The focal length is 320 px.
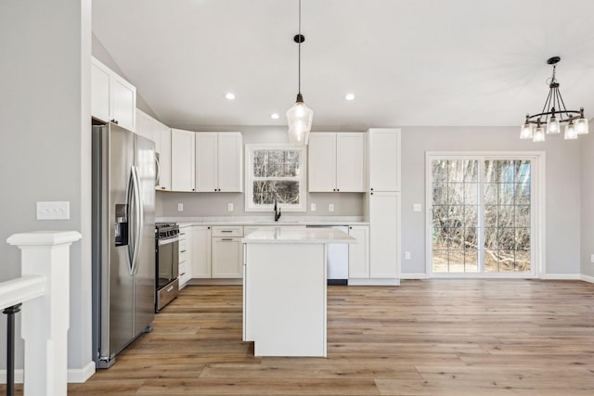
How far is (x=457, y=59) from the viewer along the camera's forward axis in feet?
11.5

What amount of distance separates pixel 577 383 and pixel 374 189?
2925 millimetres

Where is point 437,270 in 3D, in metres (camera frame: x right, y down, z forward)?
(2.19, 1.13, 5.01)

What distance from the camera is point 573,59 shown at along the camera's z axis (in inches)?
137

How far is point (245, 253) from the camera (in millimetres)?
2451

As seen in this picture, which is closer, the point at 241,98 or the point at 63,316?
the point at 63,316

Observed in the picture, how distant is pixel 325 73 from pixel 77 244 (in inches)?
120

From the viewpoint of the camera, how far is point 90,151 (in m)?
2.18

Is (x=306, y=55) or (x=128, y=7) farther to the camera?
(x=306, y=55)

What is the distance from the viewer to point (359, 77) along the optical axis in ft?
12.8

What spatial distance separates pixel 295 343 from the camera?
94.5 inches

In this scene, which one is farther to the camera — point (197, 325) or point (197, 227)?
point (197, 227)

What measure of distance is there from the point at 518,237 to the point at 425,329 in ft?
10.4

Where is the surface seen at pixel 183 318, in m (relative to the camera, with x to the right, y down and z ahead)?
(-1.14, 1.21, 3.21)

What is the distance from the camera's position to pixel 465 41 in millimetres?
3244

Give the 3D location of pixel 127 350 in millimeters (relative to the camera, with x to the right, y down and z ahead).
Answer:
(-1330, 1195, 2525)

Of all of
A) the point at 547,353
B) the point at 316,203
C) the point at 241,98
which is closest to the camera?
the point at 547,353

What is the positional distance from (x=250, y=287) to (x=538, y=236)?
4843 millimetres

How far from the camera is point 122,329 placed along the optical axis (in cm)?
241

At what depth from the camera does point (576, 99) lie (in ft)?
13.9

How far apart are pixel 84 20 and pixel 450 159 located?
484 centimetres

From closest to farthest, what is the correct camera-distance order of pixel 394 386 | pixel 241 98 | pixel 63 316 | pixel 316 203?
1. pixel 63 316
2. pixel 394 386
3. pixel 241 98
4. pixel 316 203

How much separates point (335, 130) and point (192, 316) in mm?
3395
